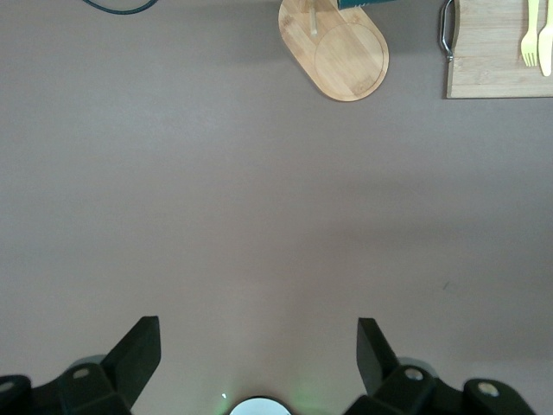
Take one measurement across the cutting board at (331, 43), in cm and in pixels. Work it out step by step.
Real size: about 13.7 cm
Edge pixels: (301, 66), (367, 16)
Size in the image = sqrt((367 - 301)^2 + (66 - 16)^2) = 83 px
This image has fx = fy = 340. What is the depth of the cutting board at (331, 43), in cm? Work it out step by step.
Depth = focal length * real size / size in the image = 340 * 13.7 / 83 = 56.1 cm
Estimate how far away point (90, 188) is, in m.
0.64
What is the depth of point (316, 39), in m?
0.57
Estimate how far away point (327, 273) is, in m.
0.66
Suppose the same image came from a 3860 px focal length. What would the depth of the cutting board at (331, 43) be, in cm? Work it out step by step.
Depth = focal length * real size / size in the image = 3860 * 13.7 / 83 = 637.1 cm
